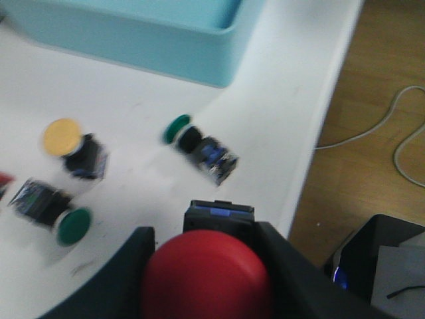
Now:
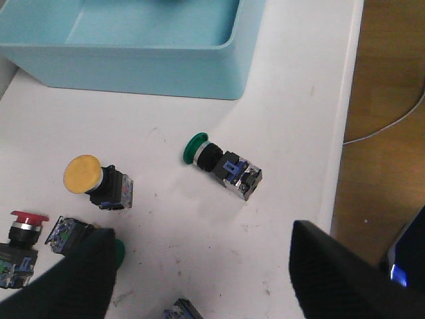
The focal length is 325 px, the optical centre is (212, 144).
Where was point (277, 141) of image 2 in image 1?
[256, 135]
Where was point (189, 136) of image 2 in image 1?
[173, 116]
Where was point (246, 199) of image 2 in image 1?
[218, 184]
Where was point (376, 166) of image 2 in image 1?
[336, 174]
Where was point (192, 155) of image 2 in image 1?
[173, 135]
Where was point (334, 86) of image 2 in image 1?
[317, 90]
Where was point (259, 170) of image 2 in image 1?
[234, 159]
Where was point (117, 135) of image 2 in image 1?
[98, 104]
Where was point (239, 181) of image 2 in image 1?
[214, 166]
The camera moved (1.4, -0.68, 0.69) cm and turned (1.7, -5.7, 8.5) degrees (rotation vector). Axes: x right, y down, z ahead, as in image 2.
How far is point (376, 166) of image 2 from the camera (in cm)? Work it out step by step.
Same point in image 1: (336, 174)
Lens distortion: small
Without the rotation = (336, 174) rotated by (-1.7, 5.7, -8.5) degrees = (379, 163)
Disparity in x = 379 − 376 = 3 px, too small to triangulate
Depth by eye ≈ 107.1 cm
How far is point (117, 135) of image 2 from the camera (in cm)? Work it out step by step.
Same point in image 1: (98, 104)
Lens distortion: small
Without the rotation = (98, 104) rotated by (-1.7, 5.7, -8.5) degrees = (130, 129)
Disparity in x = 130 − 117 = 13 px
Pixels from centre = 130 − 212 = -82 px
Depth = (focal length × move right − pixels from centre × move ahead) / disparity = (325 × 1.4 − (-82) × 0.69) / 13 = (455 − (-56.58)) / 13 = 511.58 / 13 = 39.4 cm
